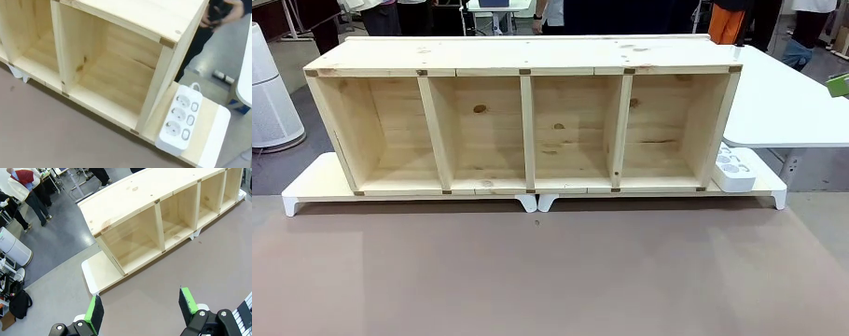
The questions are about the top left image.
Is the white power strip at column 181, row 116 small enough across to fit a 0.1 metres opening?
[a] No [b] Yes
[b] Yes
